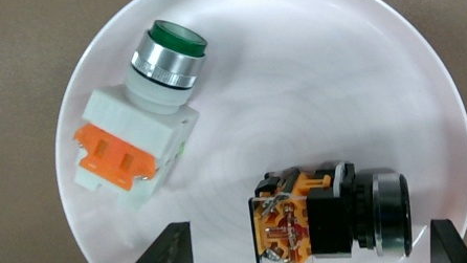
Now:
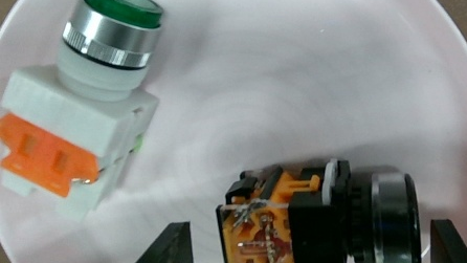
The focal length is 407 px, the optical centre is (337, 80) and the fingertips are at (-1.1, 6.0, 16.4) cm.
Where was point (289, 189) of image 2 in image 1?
[306, 185]
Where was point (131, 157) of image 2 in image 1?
[176, 160]
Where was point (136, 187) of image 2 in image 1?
[177, 185]
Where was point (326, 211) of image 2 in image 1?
[337, 202]
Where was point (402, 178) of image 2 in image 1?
[397, 178]
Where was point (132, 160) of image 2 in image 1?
[176, 163]
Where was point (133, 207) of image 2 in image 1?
[174, 201]
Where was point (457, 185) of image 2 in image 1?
[441, 178]
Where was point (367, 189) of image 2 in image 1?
[368, 186]
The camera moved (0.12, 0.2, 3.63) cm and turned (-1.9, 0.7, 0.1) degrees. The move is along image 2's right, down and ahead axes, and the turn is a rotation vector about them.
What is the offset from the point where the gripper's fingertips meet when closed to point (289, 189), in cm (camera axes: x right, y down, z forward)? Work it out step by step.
Match in image 1: (306, 185)
Lens distortion: small
Corrected for the turn = (306, 185) rotated by (1.9, -0.7, -0.1) degrees = (301, 171)
Shift in y = 171 − 189 = -18 px
Pixels from centre = 171 − 80 = 91 px
Depth = (focal length × move down − pixels from centre × move ahead) / shift = (407 × 0.2 − 91 × 3.63) / (-18) = (81.4 − 330.33) / (-18) = -248.93 / (-18) = 13.8 cm
Right of the camera = (x − centre x) × depth / focal length = (289 − 337) × 13.8 / 407 = -1.6 cm
Down from the camera = (y − centre y) × depth / focal length = (189 − 80) × 13.8 / 407 = 3.7 cm
Offset = (right, down, depth) − fingertips = (-1.6, 3.7, 13.8) − (-1.1, 6.0, 16.4) = (-0.5, -2.3, -2.6) cm
Between the fingers? no
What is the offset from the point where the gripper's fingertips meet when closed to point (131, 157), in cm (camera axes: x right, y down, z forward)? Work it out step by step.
Match in image 1: (176, 160)
Lens distortion: small
Corrected for the turn = (176, 160) rotated by (1.9, -0.7, -0.1) degrees = (171, 147)
Shift in x = 171 − 131 = 40 px
Pixels from centre = 171 − 337 = -166 px
Depth = (focal length × move right − pixels from centre × move ahead) / shift = (407 × 0.12 − (-166) × 3.63) / 40 = (48.84 − (-602.58)) / 40 = 651.42 / 40 = 16.3 cm
Right of the camera = (x − centre x) × depth / focal length = (131 − 337) × 16.3 / 407 = -8.3 cm
Down from the camera = (y − centre y) × depth / focal length = (157 − 80) × 16.3 / 407 = 3.1 cm
Offset = (right, down, depth) − fingertips = (-8.3, 3.1, 16.3) − (-1.1, 6.0, 16.4) = (-7.2, -2.9, -0.1) cm
Between the fingers? no
